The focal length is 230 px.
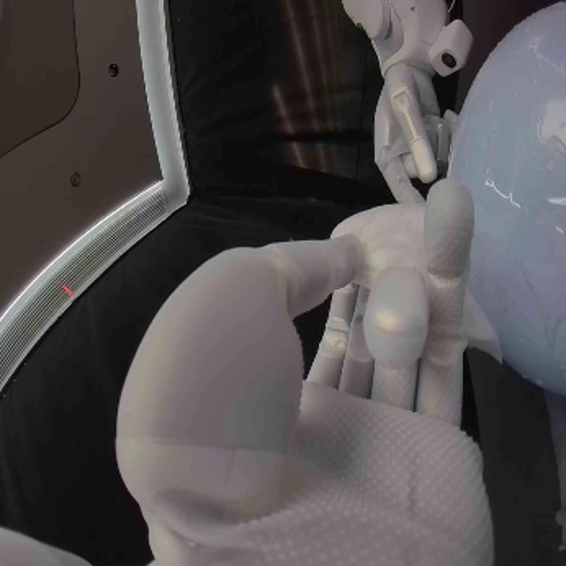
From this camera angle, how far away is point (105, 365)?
0.732 metres

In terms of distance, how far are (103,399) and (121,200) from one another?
37.35 inches

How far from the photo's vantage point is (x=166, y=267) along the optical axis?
1099 millimetres

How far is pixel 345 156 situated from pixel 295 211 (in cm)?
37.6

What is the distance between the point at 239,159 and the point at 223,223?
0.333 metres

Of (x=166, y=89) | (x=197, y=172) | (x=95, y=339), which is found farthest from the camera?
(x=197, y=172)

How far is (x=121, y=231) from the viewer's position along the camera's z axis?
119.4 cm

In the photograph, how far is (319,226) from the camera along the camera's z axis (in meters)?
1.126

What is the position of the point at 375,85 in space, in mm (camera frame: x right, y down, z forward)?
(399, -693, 780)

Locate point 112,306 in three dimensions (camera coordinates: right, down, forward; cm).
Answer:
(-87.9, 9.8, 95.4)

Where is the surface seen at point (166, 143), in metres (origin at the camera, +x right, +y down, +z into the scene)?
(-0.773, -0.733, 1.246)

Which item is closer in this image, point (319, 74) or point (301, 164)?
point (319, 74)

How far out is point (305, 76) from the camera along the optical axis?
879 millimetres

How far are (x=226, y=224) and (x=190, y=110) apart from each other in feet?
2.224

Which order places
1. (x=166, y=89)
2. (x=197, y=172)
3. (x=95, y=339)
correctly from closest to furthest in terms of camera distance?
(x=95, y=339) → (x=166, y=89) → (x=197, y=172)

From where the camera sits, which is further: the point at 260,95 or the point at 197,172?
the point at 197,172

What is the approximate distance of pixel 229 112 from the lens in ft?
3.714

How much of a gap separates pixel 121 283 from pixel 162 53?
112.7 cm

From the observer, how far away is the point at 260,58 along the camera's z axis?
2.956 feet

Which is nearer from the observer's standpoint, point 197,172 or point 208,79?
point 208,79

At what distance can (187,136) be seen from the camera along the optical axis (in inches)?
52.89

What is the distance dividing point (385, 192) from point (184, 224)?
4.036 ft

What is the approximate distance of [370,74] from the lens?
0.762 meters
